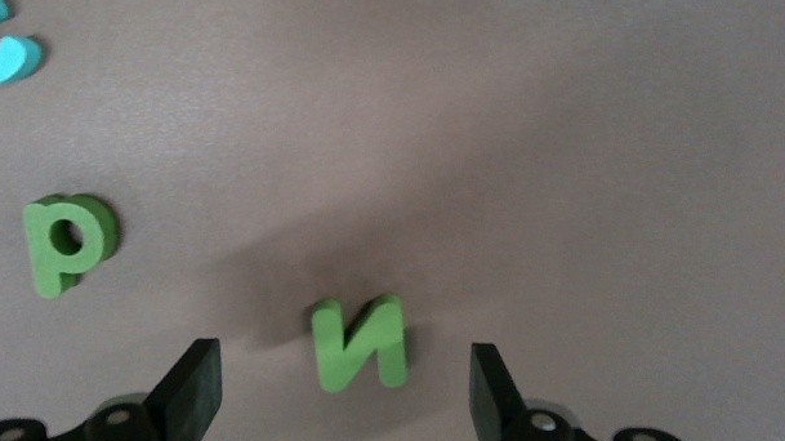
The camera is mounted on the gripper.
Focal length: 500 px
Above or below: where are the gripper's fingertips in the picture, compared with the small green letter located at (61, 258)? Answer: Below.
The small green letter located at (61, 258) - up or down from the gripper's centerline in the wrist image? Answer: Up.
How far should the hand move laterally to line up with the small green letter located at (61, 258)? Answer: Left by 0.091 metres.
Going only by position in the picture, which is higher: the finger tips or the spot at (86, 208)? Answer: The spot at (86, 208).
